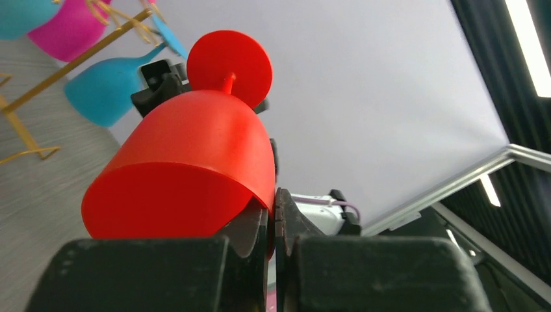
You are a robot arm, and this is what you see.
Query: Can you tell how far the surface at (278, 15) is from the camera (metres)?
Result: 0.703
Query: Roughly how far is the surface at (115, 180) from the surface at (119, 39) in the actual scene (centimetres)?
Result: 74.3
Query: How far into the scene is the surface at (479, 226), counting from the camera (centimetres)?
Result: 450.8
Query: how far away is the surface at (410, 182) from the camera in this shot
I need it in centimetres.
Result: 84.8
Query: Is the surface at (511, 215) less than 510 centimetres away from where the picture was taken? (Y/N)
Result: Y
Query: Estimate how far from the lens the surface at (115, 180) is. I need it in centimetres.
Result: 10.8
